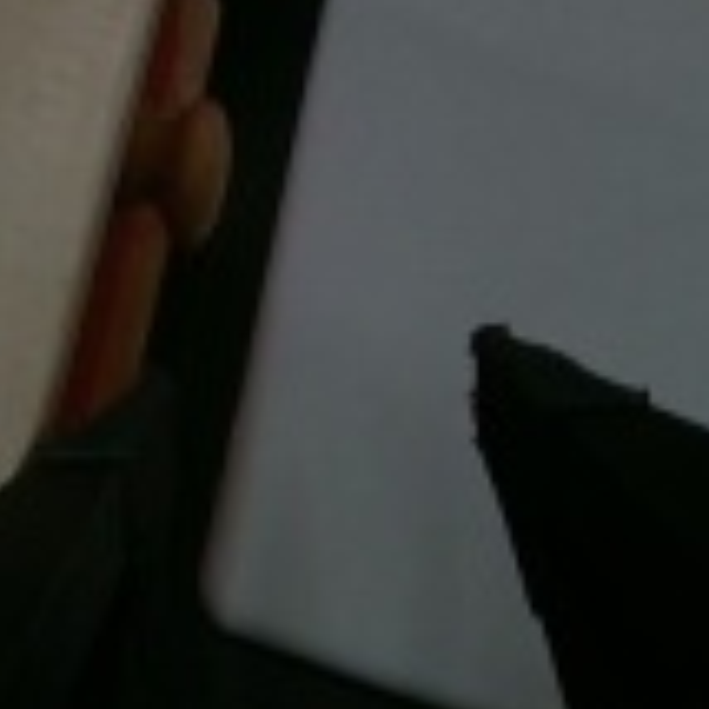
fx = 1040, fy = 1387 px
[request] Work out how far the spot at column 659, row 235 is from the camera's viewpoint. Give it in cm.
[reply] 29.8cm
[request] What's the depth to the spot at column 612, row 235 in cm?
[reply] 29.5cm
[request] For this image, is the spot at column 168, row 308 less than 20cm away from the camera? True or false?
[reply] False
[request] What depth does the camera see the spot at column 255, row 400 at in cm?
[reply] 25.9cm
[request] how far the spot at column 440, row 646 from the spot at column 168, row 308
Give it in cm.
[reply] 9.1cm
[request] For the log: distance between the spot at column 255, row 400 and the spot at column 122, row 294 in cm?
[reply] 4.1cm
